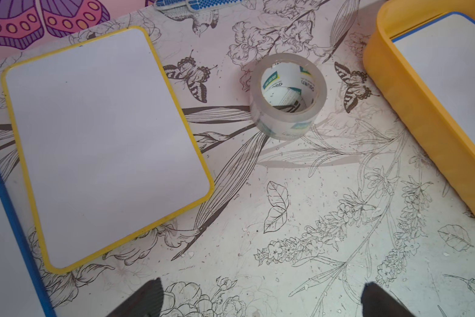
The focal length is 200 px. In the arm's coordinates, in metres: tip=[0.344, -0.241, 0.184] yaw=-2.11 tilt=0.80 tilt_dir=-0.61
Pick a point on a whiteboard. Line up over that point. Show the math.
Whiteboard: pixel (115, 169)
Where the gripper would land: (253, 266)
Error right in the picture ≈ -0.187 m
Error up in the picture ≈ 0.116 m
Picture right, in the arm's axes = (cos(yaw), sin(yaw)) = (cos(-2.11), sin(-2.11)) = (-0.513, -0.858)
Picture up, in the arm's axes = (-sin(yaw), cos(yaw)) = (0.858, -0.513)
Move = error right · picture right + error up · picture up = -0.187 · (-0.513, -0.858) + 0.116 · (0.858, -0.513) = (0.195, 0.101) m
Goal = tip + move = (0.344, -0.241) + (0.195, 0.101) = (0.539, -0.140) m
Distance to move = √(0.195² + 0.101²) = 0.220 m
Lined up before the move (within 0.02 m)? 0.220 ≥ 0.02, so no
